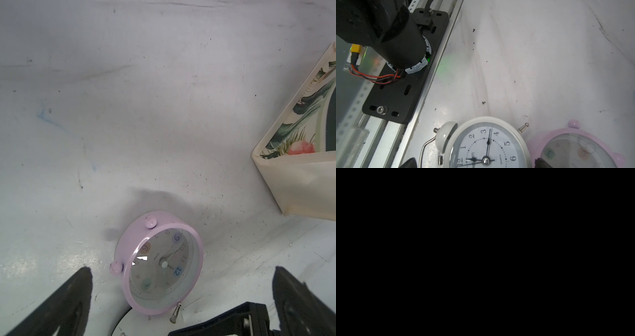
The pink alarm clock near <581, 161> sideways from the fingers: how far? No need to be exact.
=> 4 inches right
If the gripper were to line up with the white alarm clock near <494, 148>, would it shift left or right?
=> right
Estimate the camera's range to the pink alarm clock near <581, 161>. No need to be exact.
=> 5 inches
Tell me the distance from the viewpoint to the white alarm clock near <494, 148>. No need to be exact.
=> 4 inches
